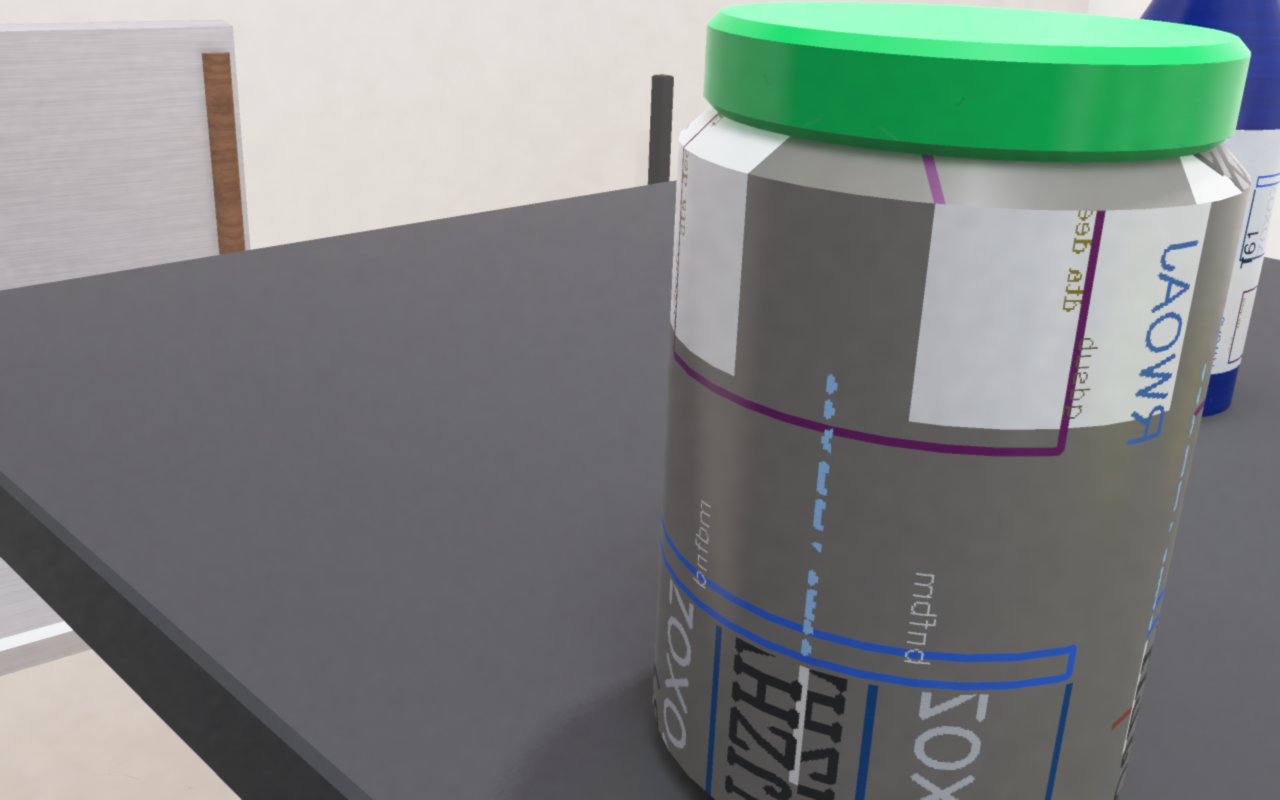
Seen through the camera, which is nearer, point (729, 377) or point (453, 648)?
point (729, 377)

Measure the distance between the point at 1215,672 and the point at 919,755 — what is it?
11.0 centimetres

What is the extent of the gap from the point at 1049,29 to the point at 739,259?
5.7cm

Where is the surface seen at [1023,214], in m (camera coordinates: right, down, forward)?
(0.049, -0.024, 0.162)

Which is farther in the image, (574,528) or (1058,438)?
(574,528)

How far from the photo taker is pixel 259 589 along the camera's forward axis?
286 millimetres

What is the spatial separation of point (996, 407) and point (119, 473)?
25.5cm

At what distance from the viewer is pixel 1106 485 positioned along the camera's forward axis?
7.08 inches

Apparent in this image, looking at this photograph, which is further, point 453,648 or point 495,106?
point 495,106

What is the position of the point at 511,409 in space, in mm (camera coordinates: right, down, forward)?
(-40, 3, 394)

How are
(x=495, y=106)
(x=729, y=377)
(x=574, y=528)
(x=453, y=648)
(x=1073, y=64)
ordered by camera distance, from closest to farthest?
(x=1073, y=64) < (x=729, y=377) < (x=453, y=648) < (x=574, y=528) < (x=495, y=106)

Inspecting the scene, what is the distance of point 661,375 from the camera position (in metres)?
0.428

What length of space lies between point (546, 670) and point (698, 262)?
0.106 meters

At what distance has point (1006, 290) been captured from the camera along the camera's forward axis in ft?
0.543

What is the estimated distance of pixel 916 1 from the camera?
3.586 metres

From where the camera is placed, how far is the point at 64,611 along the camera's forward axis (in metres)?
0.320

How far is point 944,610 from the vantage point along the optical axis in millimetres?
183

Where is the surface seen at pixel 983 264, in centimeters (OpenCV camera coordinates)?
(4.5, -1.8, 16.4)

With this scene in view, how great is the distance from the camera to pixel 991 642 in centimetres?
18.5

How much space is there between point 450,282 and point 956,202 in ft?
1.253

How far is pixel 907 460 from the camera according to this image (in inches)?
6.93

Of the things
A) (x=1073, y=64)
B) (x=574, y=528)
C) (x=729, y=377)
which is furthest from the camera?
(x=574, y=528)

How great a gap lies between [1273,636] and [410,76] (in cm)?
261.3
